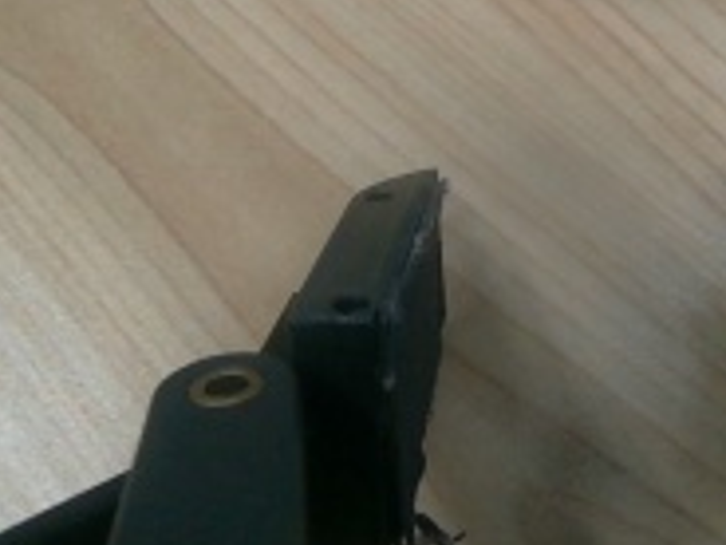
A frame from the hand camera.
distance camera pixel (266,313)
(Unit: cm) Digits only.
11.6
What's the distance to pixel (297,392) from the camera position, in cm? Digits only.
7.1
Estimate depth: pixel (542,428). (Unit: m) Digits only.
0.106
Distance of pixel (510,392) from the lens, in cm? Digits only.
10.8
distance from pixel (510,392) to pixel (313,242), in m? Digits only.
0.033
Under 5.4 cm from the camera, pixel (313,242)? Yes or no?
No
